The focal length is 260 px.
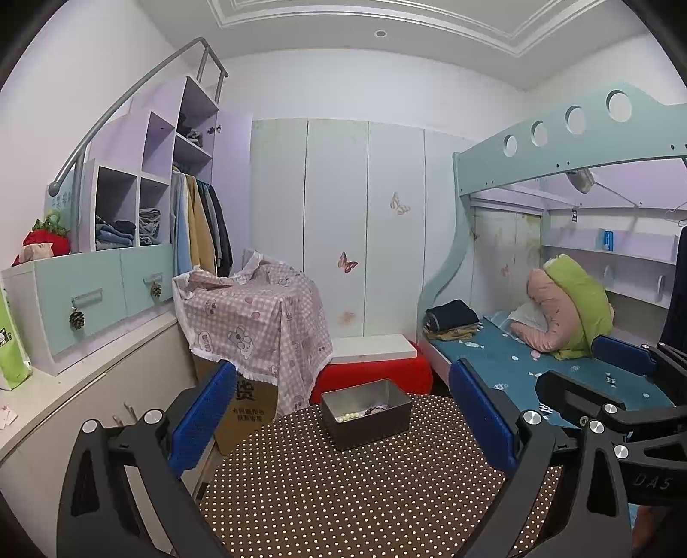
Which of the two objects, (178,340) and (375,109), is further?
(375,109)

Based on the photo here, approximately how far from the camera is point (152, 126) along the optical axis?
806 mm

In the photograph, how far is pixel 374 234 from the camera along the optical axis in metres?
1.702

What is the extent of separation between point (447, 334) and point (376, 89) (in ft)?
5.784

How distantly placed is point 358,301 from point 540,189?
1858mm

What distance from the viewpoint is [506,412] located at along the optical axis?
7.1cm

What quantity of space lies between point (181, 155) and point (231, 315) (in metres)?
1.061

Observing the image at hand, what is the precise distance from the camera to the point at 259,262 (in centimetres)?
150.7

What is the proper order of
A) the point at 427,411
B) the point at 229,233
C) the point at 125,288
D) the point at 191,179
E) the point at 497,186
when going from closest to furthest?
the point at 427,411 < the point at 125,288 < the point at 191,179 < the point at 497,186 < the point at 229,233

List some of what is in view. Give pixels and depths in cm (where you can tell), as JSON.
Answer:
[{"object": "bunk bed", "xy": [537, 356], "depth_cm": 119.8}, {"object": "reddish bracelet", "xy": [378, 409]}, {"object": "round table", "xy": [344, 494], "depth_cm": 29.6}, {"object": "pink checked cloth", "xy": [253, 318], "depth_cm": 92.7}]

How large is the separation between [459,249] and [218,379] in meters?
1.878

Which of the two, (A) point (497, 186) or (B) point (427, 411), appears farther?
(A) point (497, 186)

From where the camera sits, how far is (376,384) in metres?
0.503

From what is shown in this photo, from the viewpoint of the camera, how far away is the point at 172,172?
0.989 m

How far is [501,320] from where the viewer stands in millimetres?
1701

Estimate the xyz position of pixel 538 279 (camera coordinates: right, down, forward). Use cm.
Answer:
(124.5, -5.4, 138.2)

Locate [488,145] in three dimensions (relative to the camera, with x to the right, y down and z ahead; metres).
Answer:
(0.823, -0.816, 1.196)

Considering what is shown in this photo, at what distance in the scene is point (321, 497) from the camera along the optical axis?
0.954 ft
